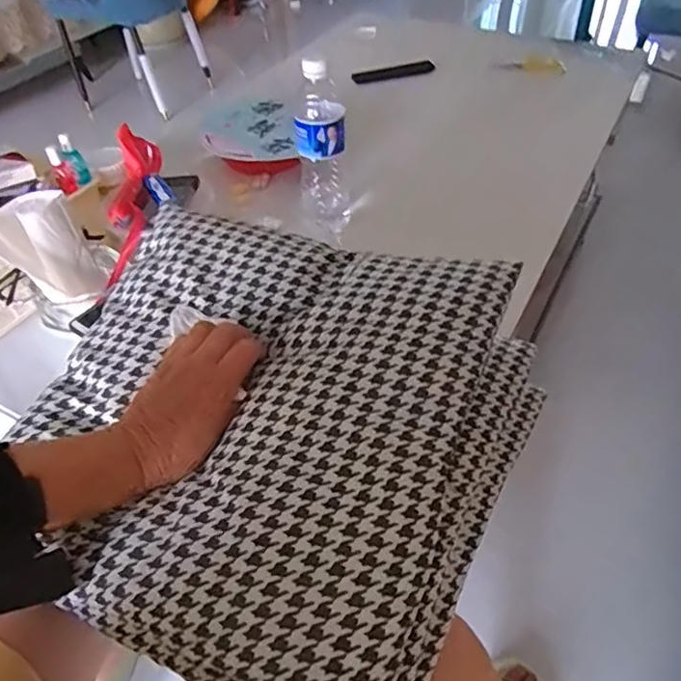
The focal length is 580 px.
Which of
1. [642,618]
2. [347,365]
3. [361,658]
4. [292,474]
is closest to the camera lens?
[361,658]

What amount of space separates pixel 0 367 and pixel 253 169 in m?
0.472

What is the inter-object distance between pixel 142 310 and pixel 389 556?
300mm

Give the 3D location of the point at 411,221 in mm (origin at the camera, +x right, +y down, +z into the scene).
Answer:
(102, -172, 841)

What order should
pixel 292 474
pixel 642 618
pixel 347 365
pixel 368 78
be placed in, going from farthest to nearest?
pixel 368 78, pixel 642 618, pixel 347 365, pixel 292 474

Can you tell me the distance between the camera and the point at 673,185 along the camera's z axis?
6.871 ft

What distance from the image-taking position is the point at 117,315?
51.3cm

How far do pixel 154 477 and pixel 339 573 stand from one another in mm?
153

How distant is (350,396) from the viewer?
411mm

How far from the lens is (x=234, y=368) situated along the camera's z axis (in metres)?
0.441

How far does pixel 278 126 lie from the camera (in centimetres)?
95.7

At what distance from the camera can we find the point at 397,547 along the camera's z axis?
1.165ft

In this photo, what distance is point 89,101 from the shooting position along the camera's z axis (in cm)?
240.0

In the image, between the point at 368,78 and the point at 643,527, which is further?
the point at 368,78

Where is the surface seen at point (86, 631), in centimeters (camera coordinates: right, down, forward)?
(-22.9, 26.2, 52.5)

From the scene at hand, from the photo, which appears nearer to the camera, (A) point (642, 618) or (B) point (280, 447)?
(B) point (280, 447)

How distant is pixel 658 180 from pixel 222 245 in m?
2.109

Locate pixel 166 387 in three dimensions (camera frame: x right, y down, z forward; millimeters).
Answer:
(-133, 36, 443)

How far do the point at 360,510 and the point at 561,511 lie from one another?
0.903 m

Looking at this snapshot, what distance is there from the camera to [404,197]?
0.868m

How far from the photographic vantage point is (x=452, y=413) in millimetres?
406

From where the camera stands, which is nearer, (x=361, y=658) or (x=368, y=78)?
(x=361, y=658)

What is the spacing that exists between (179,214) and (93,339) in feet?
0.463
